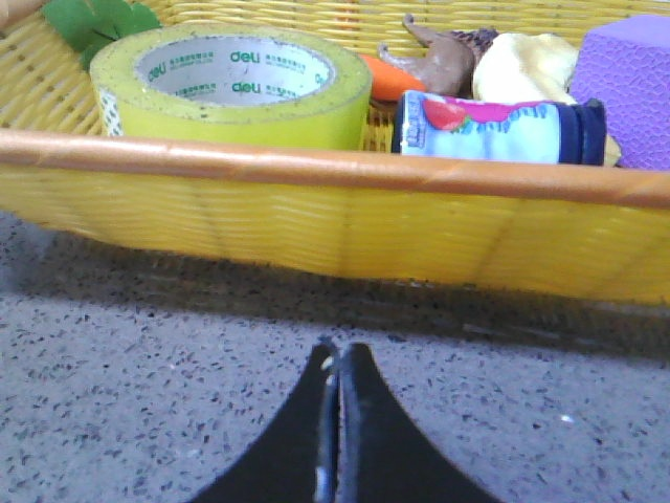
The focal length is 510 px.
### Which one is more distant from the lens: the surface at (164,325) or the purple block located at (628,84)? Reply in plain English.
I think the purple block located at (628,84).

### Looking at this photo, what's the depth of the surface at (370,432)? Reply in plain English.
I'd estimate 7.9 centimetres.

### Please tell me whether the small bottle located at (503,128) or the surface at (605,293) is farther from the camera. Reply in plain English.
The small bottle located at (503,128), it's more distant.

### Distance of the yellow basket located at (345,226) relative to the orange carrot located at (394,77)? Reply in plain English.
It's about 16.1 centimetres.

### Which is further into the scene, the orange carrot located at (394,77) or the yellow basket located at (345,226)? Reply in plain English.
I'd go with the orange carrot.

